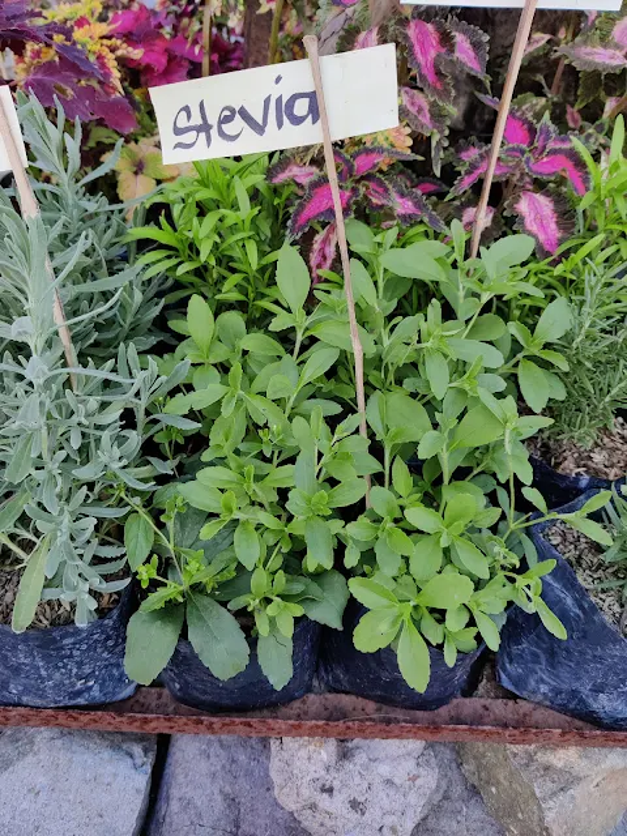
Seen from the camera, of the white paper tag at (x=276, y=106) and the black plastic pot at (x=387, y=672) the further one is the black plastic pot.
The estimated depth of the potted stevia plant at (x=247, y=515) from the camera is 583 mm.
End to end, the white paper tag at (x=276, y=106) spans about 136 mm.
